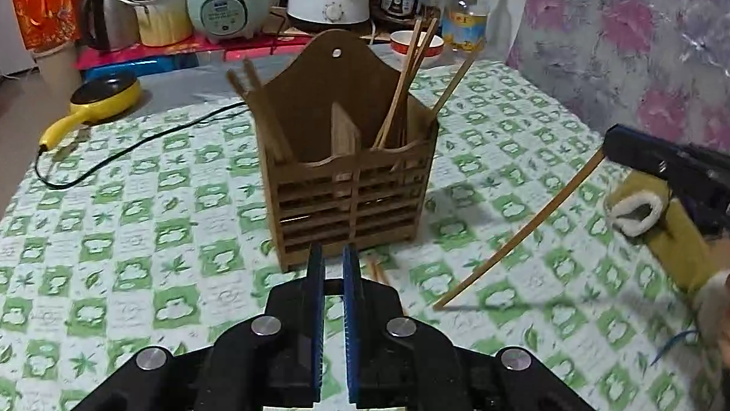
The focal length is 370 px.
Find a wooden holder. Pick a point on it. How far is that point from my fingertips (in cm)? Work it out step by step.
Where the fingertips would meet: pixel (333, 259), depth ≈ 13.1 cm
Wooden holder: pixel (363, 198), depth ≈ 31.3 cm
Ahead = object depth - fingertip depth = 31.3 - 13.1 = 18.2 cm
Right of the fingertips ≈ 2.5 cm
Down from the fingertips ≈ -0.4 cm
Straight-line distance = √(ahead² + right² + down²) = √(18.2² + 2.5² + (-0.4)²) = 18.4 cm
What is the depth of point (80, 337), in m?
0.244
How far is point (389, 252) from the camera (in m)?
0.354
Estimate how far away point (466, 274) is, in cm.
32.7
